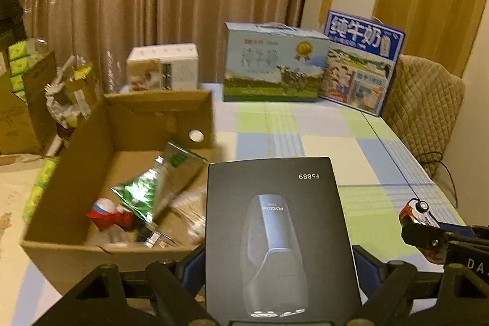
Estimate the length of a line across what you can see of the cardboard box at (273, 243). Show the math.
Physical span: about 7.4 cm
Edge pixels: (206, 243), (349, 243)
Apparent span = 349 - 206 = 143 px
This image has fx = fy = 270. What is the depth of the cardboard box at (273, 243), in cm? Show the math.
Distance = focal length * physical span / apparent span = 270 * 7.4 / 143 = 14.0 cm
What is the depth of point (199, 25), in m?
1.321
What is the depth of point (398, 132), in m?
0.921
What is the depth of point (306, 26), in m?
1.303
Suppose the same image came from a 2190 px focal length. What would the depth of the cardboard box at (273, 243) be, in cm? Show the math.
Distance = focal length * physical span / apparent span = 2190 * 7.4 / 143 = 113.3 cm
